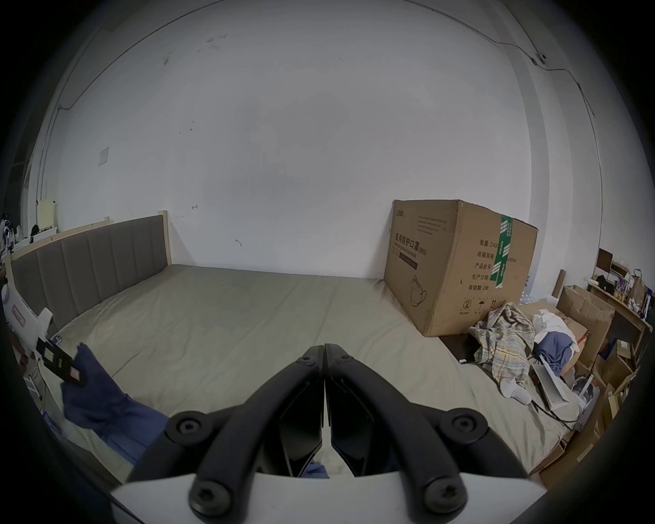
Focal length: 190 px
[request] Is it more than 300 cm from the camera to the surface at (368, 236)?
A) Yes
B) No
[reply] B) No
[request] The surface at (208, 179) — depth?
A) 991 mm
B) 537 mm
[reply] A) 991 mm
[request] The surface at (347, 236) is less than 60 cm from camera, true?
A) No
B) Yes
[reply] A) No
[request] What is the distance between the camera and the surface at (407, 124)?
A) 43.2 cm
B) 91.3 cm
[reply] B) 91.3 cm
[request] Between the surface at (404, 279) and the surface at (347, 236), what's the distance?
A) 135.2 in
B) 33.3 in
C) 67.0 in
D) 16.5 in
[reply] D) 16.5 in
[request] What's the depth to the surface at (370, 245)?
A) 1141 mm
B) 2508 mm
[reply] A) 1141 mm
